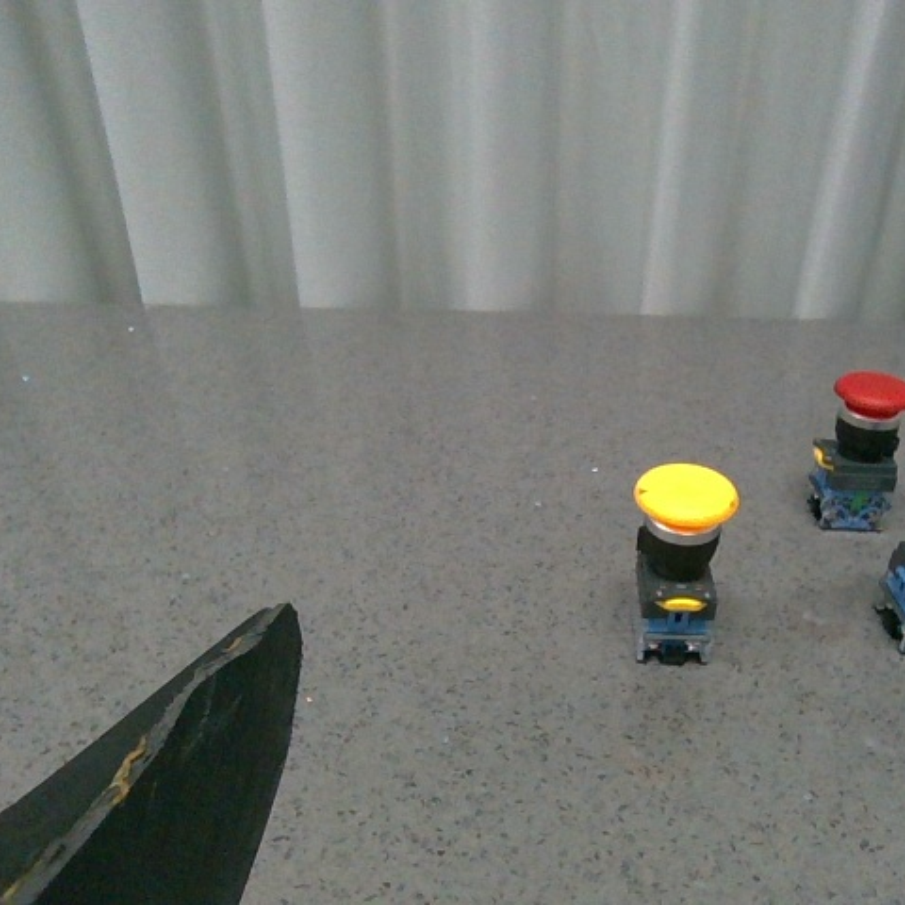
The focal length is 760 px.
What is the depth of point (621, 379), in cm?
56.7
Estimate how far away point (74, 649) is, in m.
0.313
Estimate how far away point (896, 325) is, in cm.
69.0
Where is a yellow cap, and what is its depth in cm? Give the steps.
Position in the image: (687, 498)
Endpoints: (636, 497), (738, 497)
Size in the image = 738 - 636 = 102 px
Real size ≈ 3.8 cm
Distance from the camera = focal length * real size / size in the image = 760 * 3.8 / 102 = 28.3 cm
